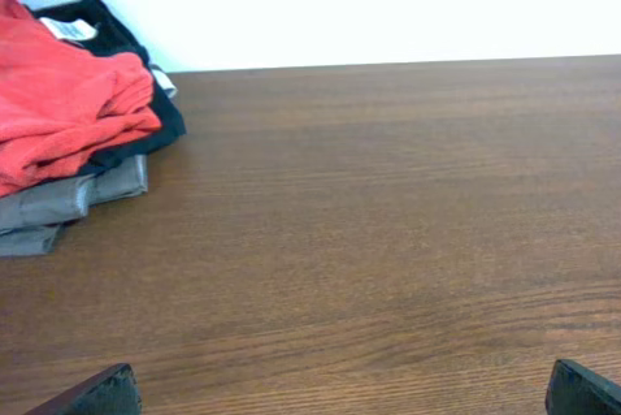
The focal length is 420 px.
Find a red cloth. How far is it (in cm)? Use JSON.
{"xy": [38, 103], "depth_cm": 31.8}
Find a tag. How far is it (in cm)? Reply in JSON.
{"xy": [69, 31], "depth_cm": 39.5}
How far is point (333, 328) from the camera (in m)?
0.270
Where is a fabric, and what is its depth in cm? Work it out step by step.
Location: (55, 202)
Opposite edges: (33, 187), (44, 224)
Apparent size = √((44 − 33)² + (224 − 187)²) = 39 px
Real size ≈ 2.7 cm
Depth = focal length × real size ÷ apparent size = 420 × 2.7 ÷ 39 = 29.1 cm
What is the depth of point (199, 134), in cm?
42.3
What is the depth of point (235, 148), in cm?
40.7
